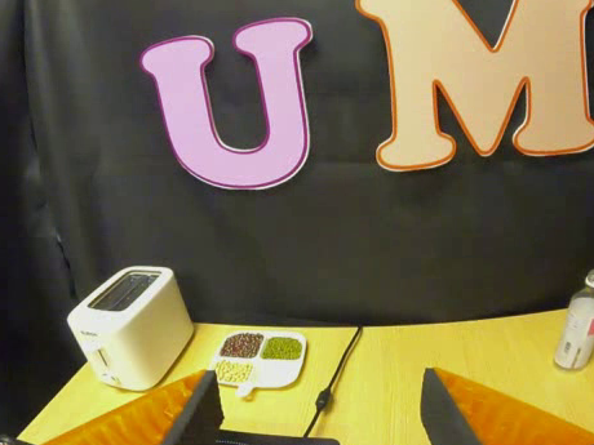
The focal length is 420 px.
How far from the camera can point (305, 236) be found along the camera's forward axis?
0.660 m

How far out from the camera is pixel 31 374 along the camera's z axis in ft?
2.386

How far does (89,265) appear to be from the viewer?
31.20 inches

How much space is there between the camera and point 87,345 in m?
0.553

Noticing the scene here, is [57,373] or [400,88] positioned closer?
[400,88]

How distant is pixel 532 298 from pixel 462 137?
360 mm

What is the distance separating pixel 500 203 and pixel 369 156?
0.695 feet

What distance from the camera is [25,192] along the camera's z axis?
0.703m

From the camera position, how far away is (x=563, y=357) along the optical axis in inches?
18.77

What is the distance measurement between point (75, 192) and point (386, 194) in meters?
0.584

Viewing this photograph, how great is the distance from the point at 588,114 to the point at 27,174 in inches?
38.90

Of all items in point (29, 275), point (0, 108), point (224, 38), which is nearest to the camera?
point (224, 38)

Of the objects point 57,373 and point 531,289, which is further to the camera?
point 57,373

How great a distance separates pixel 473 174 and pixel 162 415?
1.783ft

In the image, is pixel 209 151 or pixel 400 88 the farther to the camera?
pixel 209 151

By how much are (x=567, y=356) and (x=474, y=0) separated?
1.886ft

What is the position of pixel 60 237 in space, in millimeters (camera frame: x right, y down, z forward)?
(-504, 46, 776)

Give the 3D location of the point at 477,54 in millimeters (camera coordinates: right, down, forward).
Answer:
(232, -244, 456)

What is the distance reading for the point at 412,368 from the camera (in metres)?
0.580

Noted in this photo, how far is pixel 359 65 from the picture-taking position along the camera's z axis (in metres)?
0.514

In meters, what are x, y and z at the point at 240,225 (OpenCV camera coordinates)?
(-0.093, 0.006, 0.680)

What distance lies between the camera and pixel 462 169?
0.547 m

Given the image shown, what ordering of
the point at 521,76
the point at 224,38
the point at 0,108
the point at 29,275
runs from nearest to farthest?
the point at 521,76 < the point at 224,38 < the point at 0,108 < the point at 29,275
